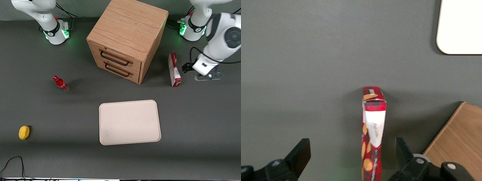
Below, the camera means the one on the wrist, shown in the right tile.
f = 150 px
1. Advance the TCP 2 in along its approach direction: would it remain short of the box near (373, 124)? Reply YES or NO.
YES
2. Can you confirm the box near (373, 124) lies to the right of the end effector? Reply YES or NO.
YES
